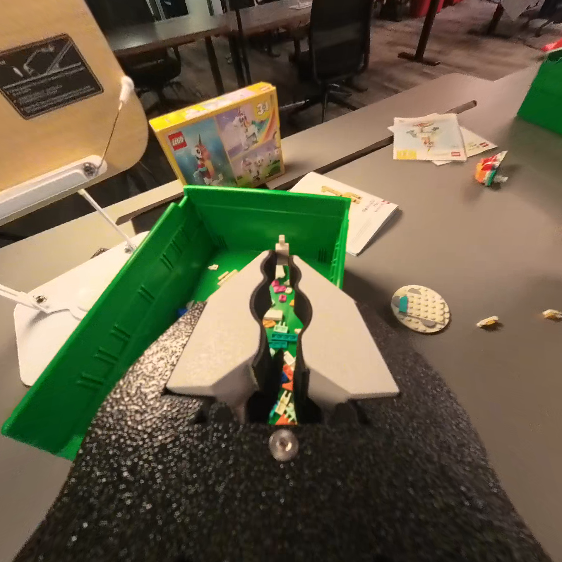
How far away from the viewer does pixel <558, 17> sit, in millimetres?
2846

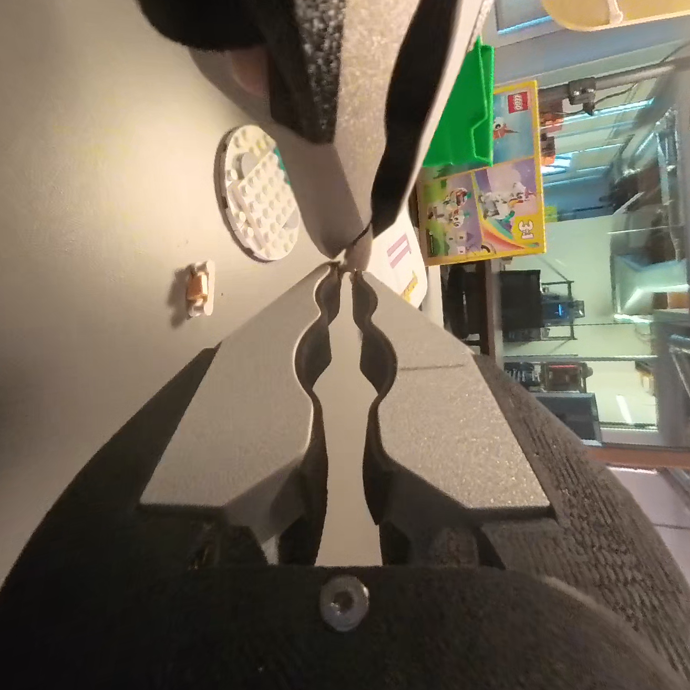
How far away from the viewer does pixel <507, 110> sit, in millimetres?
454

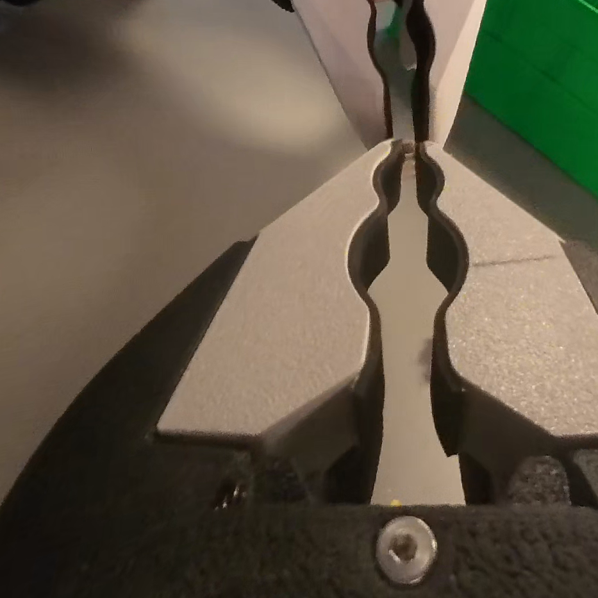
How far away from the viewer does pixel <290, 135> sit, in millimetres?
277

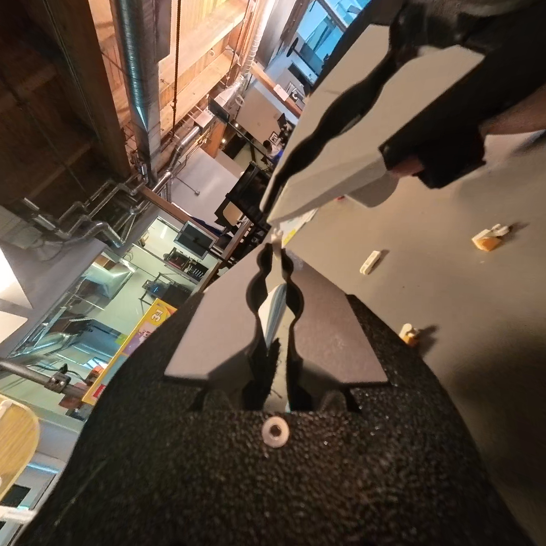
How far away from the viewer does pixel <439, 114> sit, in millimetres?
83

